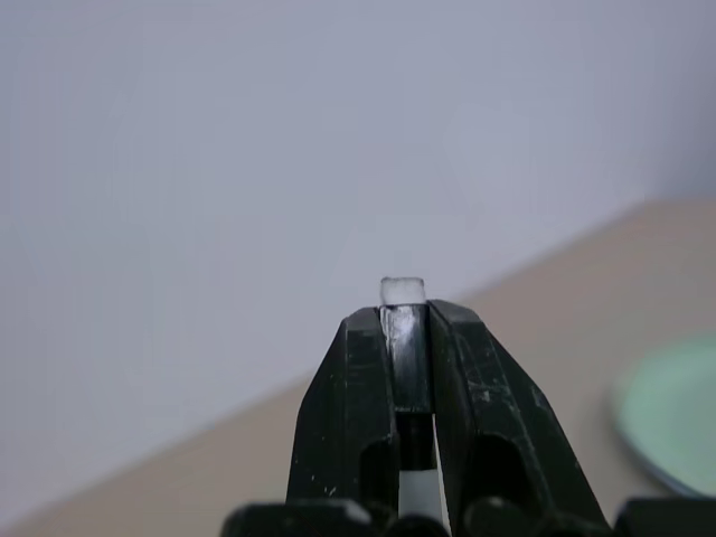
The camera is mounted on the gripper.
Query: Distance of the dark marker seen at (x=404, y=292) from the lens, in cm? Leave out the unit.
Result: 9.7
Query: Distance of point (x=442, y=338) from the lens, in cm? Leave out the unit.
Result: 8.1
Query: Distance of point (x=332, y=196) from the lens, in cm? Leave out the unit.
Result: 62.4
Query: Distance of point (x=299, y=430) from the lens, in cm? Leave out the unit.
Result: 6.6
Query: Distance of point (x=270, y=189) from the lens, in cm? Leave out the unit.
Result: 59.5
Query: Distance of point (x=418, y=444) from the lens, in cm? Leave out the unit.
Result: 8.4
